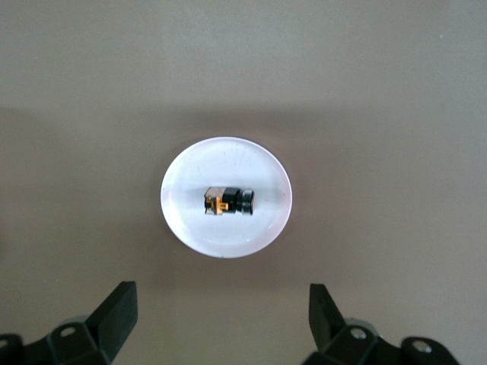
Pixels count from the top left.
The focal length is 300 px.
Operator: If the hand keeps moving straight where it points, how far until the fingertips are level with the plate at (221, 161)? Tell me briefly.
Robot: Still 25.8cm.
Operator: The plate is the target. How far do I shift sideways and vertically to align? Answer in a sentence.
Robot: 2.1cm left and 6.2cm up should do it.
